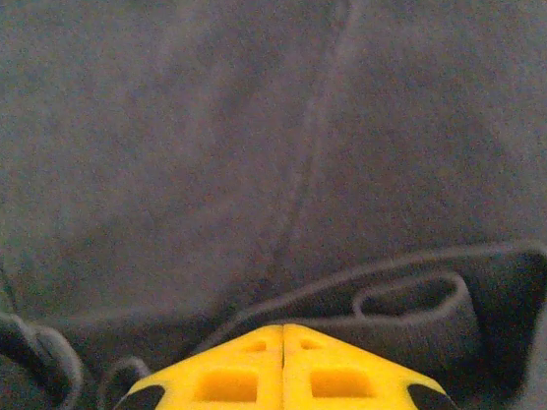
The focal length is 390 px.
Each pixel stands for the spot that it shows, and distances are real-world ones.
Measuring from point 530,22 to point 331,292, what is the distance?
9.4 cm

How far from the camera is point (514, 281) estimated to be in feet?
0.294

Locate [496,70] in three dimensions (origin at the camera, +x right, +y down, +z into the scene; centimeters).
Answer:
(6.3, -3.8, 10.6)

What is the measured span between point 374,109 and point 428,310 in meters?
0.061

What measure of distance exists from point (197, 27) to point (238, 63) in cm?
2.3

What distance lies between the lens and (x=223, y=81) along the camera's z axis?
0.447 ft

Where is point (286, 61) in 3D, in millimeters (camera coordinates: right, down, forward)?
(4, -48, 128)

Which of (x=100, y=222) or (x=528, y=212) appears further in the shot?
(x=100, y=222)

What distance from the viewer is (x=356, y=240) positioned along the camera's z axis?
0.385 ft

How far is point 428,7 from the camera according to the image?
0.112 metres

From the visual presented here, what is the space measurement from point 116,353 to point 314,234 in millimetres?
81

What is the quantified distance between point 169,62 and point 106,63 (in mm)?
30

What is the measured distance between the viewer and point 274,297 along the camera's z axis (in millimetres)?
125

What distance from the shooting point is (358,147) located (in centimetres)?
11.9

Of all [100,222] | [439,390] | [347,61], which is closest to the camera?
[439,390]

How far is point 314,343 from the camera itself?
0.265 feet

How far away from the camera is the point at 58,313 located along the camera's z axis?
6.31 inches

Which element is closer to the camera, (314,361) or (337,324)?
(314,361)

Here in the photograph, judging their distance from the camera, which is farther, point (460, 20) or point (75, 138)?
point (75, 138)

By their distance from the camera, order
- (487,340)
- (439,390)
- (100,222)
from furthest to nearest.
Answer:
(100,222) → (487,340) → (439,390)

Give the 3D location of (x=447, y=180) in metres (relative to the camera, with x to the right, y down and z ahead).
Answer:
(0.050, -0.007, 0.110)

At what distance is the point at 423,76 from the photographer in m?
0.113
